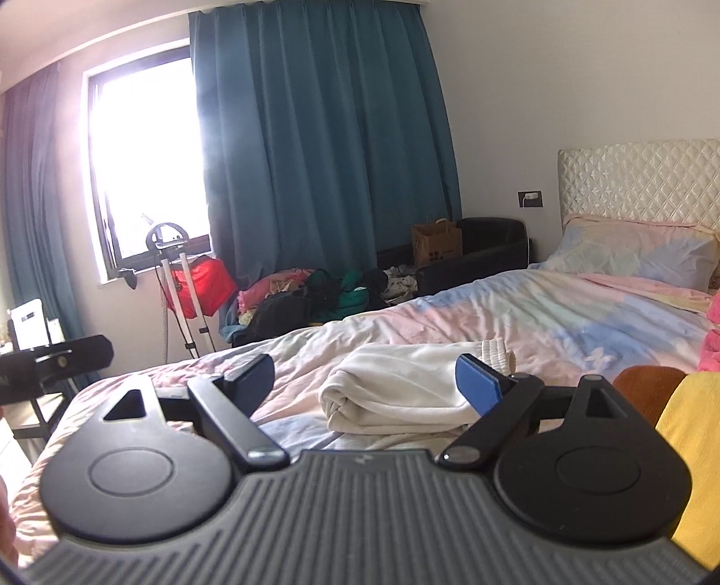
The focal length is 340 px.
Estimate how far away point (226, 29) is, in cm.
151.3
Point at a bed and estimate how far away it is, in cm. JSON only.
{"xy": [562, 305], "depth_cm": 78.8}
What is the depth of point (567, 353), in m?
0.59
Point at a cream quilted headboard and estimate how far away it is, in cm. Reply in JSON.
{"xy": [639, 179], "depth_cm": 86.1}
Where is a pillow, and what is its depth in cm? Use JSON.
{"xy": [639, 256], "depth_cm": 78.1}
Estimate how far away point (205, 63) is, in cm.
153.3
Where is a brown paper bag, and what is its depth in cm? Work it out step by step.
Pixel: (436, 243)
Edges: (412, 247), (462, 236)
Size in pixels = sqrt((462 - 412)**2 + (247 - 236)**2) = 51 px
Actual size ~ 30.1 cm
Depth = focal length * actual size / size in pixels = 340 * 30.1 / 51 = 200.7 cm
